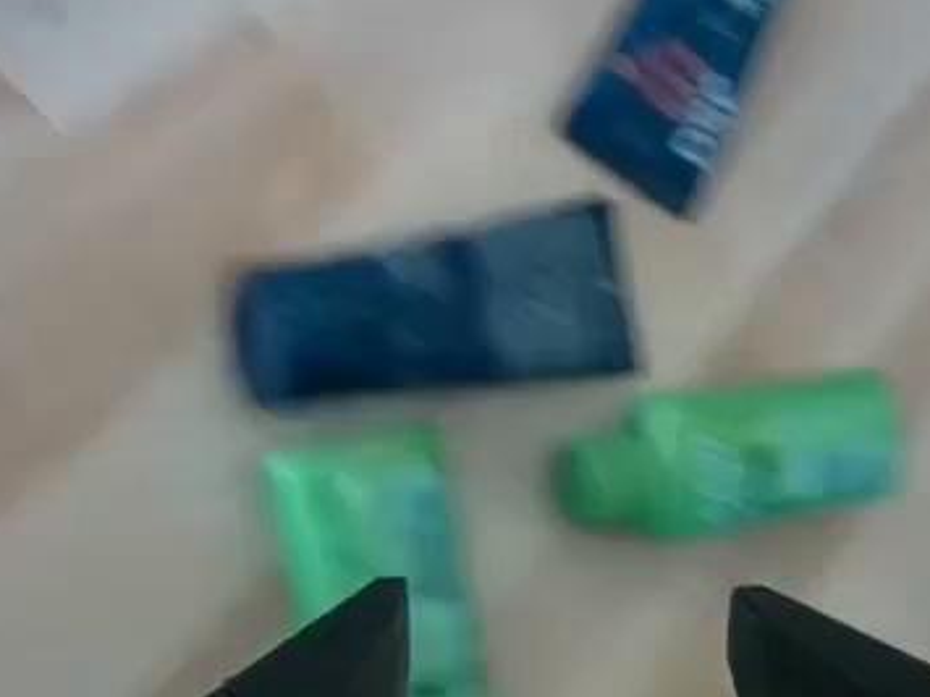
Question: What translation, sideways and vertical only, points the jaws at the dark navy packet at (483, 305), in cm?
Answer: Left 1.3 centimeters, up 2.7 centimeters

Question: teleop check: sideways distance from claw to the green bottle at (734, 459), in cm?
Answer: Right 4.7 centimeters

Question: What's the distance from the claw tips to the green tube at (357, 491), in cm?
Answer: 6.5 centimeters

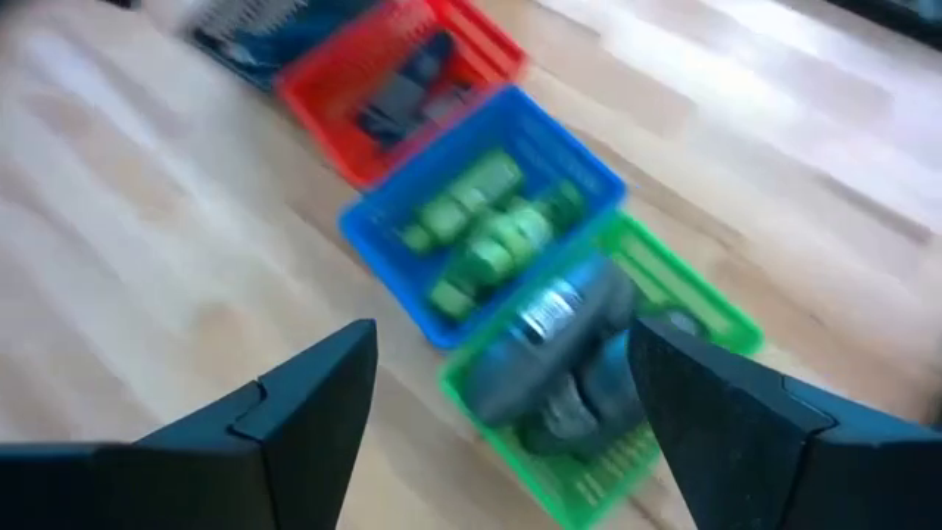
Question: What translation, sideways and vertical only, points the jaws at the green tray at (577, 488), in cm?
Answer: Right 5.3 centimeters, down 17.1 centimeters

Question: What's the distance from the claw tips to the blue tray at (508, 124), in cm?
Answer: 26.7 centimeters

